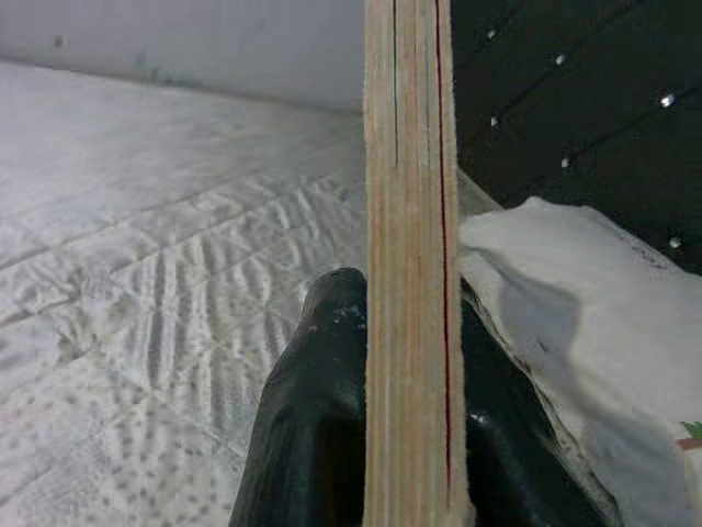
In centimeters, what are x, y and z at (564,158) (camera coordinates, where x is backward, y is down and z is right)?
(-93.5, -21.8, 44.1)

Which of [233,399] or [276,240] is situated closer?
[233,399]

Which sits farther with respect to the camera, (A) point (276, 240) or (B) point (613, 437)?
(A) point (276, 240)

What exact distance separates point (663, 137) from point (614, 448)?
539mm

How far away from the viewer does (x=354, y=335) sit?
0.231 ft

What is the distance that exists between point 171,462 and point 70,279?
300mm

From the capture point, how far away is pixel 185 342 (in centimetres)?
54.1

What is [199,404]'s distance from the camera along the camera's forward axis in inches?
18.78

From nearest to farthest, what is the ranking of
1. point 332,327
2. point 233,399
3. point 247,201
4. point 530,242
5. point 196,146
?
1. point 332,327
2. point 233,399
3. point 530,242
4. point 247,201
5. point 196,146

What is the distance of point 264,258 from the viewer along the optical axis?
71.4cm

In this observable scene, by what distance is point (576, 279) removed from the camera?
0.627 meters

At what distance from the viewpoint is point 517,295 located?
67.2 centimetres

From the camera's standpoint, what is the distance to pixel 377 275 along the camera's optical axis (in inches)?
2.58

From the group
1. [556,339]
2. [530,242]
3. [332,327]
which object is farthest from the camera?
[530,242]

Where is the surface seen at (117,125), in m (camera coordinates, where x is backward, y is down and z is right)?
(-0.958, -0.294, -0.505)

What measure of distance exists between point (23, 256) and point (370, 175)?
0.679 meters

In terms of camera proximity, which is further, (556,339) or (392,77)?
(556,339)

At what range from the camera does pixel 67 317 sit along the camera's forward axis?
1.730 feet

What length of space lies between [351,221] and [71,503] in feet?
2.039

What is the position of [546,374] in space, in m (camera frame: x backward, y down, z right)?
(-0.614, 0.154, 0.265)

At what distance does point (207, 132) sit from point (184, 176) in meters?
0.238

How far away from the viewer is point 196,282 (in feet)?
2.065

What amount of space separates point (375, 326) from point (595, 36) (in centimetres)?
103.9
